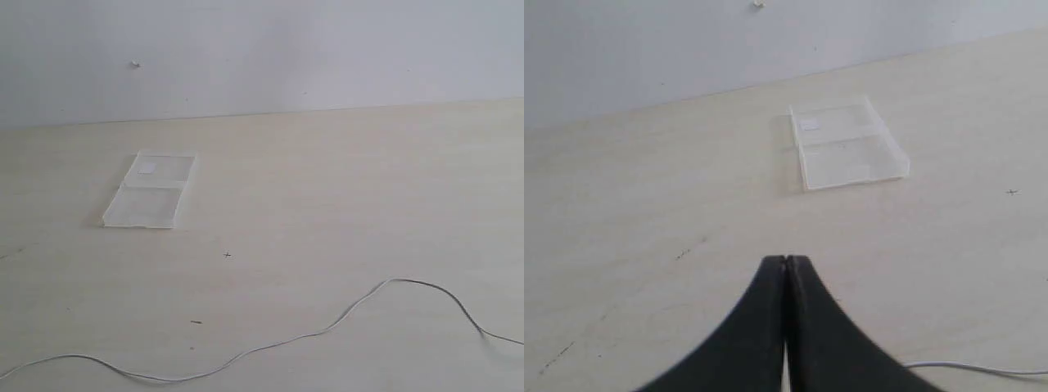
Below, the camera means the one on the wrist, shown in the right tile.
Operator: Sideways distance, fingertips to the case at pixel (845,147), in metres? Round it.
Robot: It's 0.07 metres right.
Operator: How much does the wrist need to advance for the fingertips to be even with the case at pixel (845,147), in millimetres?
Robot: I'd say 370 millimetres.
